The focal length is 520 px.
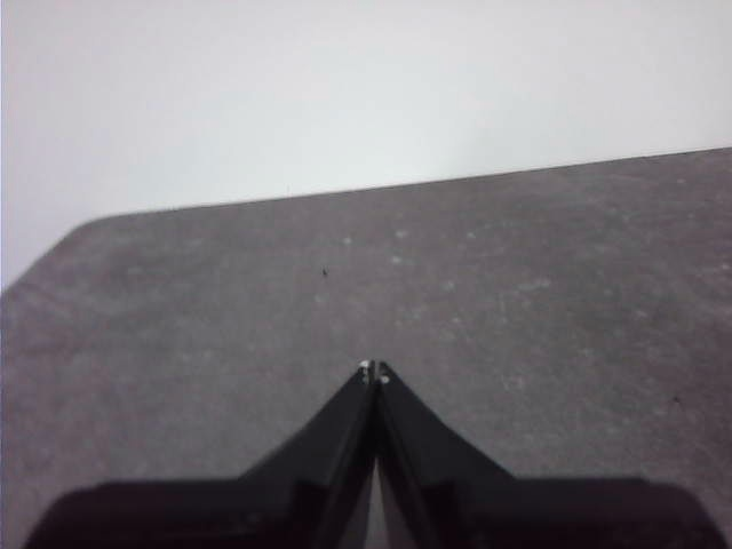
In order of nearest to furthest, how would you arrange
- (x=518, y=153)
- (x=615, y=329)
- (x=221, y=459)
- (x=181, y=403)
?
(x=221, y=459), (x=181, y=403), (x=615, y=329), (x=518, y=153)

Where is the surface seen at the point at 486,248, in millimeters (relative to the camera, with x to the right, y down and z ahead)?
(123, -29, 568)

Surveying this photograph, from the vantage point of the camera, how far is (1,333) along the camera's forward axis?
0.481 m

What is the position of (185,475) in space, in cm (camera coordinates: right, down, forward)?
(-11.3, 12.0, 31.2)

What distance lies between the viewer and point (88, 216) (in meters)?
0.760

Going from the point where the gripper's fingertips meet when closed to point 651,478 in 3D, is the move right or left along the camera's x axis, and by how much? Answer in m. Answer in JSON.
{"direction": "right", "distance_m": 0.151}

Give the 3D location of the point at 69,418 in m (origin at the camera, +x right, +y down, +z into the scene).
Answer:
(-0.215, 0.101, 0.368)

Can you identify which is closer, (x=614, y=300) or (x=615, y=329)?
(x=615, y=329)

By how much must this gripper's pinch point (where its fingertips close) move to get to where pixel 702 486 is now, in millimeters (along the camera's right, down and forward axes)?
(176, 86, 145)

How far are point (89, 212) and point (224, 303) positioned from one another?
391 millimetres

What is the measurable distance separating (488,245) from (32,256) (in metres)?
0.664

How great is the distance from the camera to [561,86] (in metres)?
0.760

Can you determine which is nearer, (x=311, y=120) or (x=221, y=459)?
(x=221, y=459)

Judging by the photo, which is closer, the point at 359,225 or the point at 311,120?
the point at 359,225

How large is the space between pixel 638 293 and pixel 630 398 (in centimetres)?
15.0

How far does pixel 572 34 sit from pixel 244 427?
679 mm

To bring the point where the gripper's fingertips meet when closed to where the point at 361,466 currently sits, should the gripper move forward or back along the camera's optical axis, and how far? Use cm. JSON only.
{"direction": "back", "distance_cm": 2.5}

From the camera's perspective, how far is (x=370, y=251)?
587 mm

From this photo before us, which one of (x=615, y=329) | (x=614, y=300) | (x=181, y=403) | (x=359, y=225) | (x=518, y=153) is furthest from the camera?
(x=518, y=153)

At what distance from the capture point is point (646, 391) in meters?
0.347

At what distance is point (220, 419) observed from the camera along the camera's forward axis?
1.163ft

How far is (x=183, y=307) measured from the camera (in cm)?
50.1

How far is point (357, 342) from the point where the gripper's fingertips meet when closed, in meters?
0.293

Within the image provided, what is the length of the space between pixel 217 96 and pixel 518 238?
443 millimetres

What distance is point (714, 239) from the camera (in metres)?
0.547

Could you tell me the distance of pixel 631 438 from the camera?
12.28 inches

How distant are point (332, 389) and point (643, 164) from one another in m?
0.671
